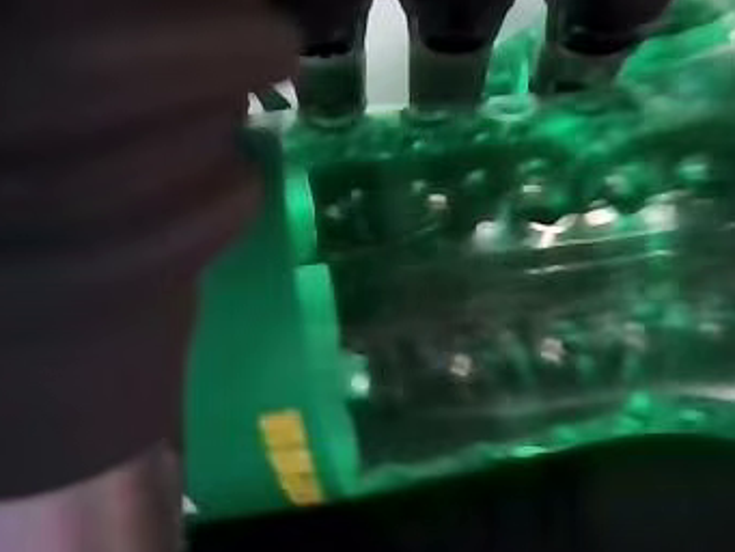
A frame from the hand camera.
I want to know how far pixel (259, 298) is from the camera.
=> 9.4 cm
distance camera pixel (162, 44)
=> 5.0 cm
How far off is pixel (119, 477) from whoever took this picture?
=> 6.2 cm
